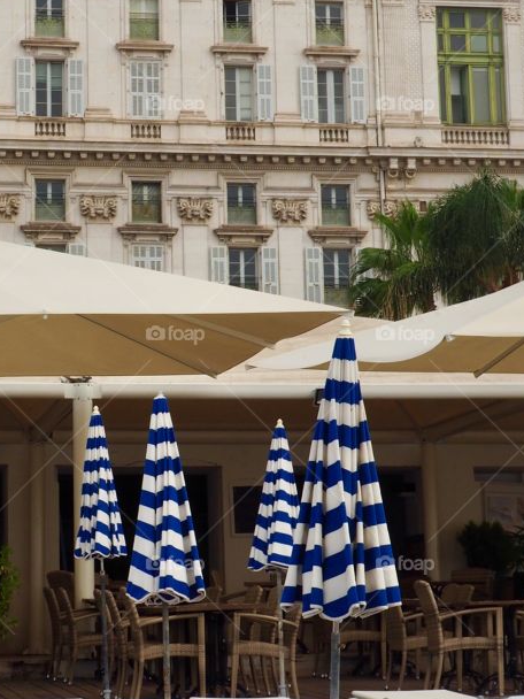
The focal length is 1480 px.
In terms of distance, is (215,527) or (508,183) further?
(508,183)

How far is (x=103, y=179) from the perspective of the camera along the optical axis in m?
39.5

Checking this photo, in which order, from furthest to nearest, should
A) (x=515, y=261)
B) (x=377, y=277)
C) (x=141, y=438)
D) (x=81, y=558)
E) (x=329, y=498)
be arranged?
(x=377, y=277) > (x=515, y=261) > (x=141, y=438) > (x=81, y=558) > (x=329, y=498)

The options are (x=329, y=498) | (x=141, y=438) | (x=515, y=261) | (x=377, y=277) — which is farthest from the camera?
(x=377, y=277)

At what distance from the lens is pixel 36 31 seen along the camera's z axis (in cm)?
3952

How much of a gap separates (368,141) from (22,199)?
960cm

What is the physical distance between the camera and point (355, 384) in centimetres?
610

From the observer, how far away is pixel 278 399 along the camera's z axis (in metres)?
15.8

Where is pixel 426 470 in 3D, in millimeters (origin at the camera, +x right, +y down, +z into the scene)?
(1853, 1362, 17065)

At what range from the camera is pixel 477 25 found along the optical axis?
42085 millimetres

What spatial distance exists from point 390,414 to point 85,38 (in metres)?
26.1

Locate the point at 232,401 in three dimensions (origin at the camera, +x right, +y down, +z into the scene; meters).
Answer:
(-0.30, 0.53, 15.14)

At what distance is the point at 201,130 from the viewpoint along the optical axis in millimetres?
40126

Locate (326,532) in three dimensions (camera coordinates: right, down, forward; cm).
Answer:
(26, 73, 605)

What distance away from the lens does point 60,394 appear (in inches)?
554

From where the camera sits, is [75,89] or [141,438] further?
[75,89]

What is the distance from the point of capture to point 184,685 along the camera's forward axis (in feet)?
42.4

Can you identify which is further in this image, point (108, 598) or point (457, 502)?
point (457, 502)

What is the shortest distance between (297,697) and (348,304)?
87.7ft

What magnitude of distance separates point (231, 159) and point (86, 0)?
5.89 meters

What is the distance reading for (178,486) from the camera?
30.5 feet

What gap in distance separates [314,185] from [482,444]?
71.2 feet

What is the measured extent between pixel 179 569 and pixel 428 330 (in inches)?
102
